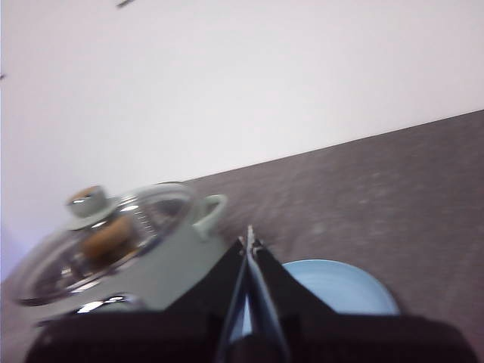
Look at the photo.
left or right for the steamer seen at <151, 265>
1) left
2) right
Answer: 1) left
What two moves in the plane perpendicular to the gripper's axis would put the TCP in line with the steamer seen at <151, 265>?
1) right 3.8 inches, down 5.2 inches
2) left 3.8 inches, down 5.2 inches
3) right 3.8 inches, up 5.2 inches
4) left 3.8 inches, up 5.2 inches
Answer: 2) left 3.8 inches, down 5.2 inches
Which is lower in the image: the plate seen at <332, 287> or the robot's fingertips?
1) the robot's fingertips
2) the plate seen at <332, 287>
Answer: 2) the plate seen at <332, 287>
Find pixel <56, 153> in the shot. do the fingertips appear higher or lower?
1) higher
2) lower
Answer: 2) lower
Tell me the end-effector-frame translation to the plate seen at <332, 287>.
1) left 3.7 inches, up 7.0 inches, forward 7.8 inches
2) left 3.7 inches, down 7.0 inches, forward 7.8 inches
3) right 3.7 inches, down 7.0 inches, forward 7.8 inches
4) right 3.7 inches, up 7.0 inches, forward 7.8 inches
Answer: 3) right 3.7 inches, down 7.0 inches, forward 7.8 inches
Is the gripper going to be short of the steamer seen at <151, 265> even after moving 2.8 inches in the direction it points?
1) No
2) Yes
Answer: 2) Yes
